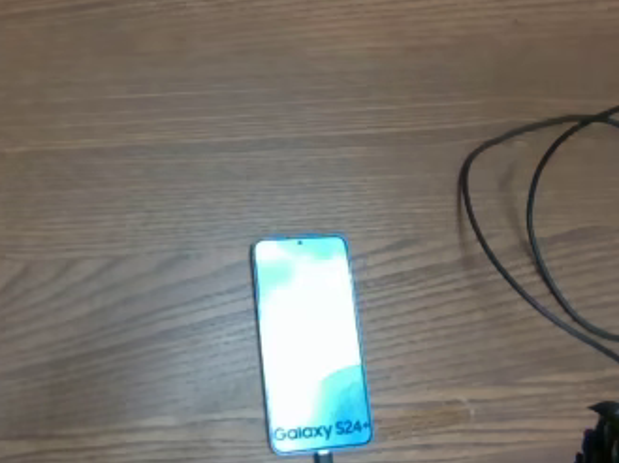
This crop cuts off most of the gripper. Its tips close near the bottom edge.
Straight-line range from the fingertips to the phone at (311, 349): 36.5 centimetres.
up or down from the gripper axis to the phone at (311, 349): Down.
